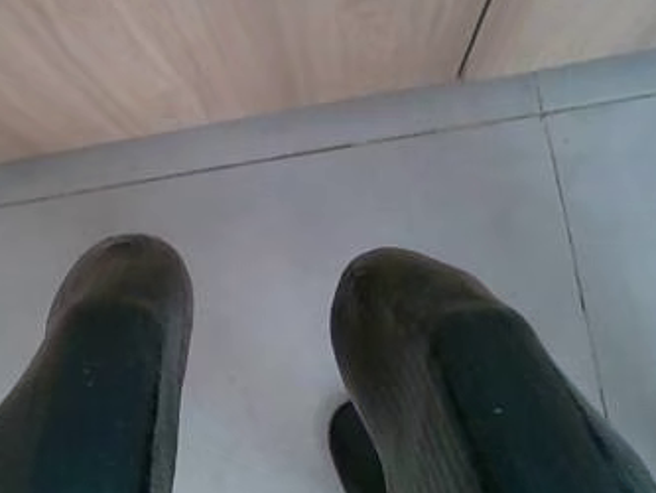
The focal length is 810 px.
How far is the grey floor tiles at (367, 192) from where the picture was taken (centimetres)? About 69 centimetres.
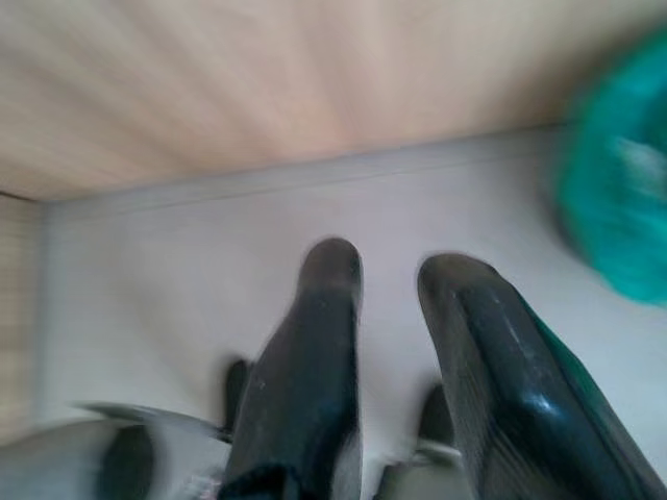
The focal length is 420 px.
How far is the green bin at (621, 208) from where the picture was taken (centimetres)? About 37 centimetres.
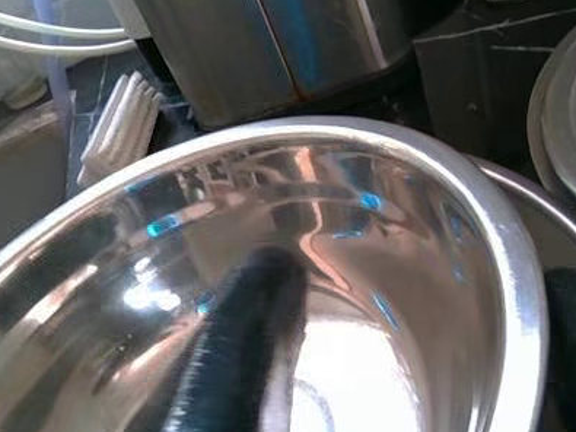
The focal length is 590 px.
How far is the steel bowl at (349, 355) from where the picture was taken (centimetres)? About 14 centimetres.
